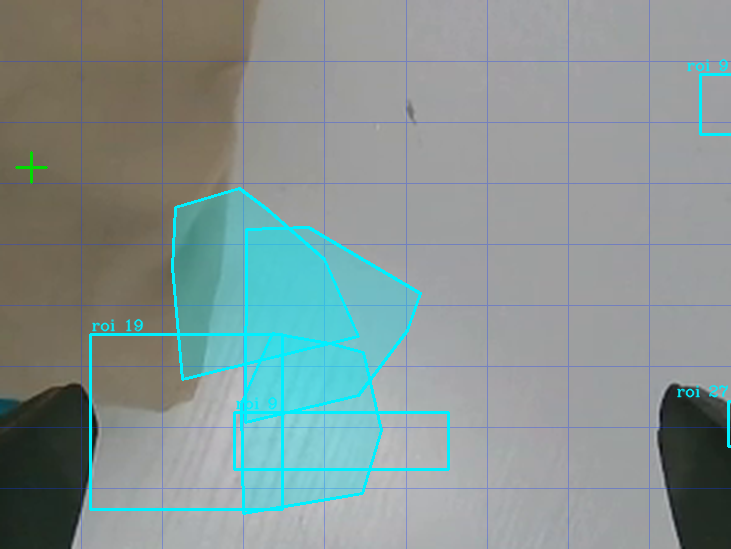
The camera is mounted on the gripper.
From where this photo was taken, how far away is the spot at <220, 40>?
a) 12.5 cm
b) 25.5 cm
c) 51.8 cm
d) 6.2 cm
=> b
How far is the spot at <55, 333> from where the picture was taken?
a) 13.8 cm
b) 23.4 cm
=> b
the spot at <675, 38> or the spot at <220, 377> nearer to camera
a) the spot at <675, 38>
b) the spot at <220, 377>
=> b
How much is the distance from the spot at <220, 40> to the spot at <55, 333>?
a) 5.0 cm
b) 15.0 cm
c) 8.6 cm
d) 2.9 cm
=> c
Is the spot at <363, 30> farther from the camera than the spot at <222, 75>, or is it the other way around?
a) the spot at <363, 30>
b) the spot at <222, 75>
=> a
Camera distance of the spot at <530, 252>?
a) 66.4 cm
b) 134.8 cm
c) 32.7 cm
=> c
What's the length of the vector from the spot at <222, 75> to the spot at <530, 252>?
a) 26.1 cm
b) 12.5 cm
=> b
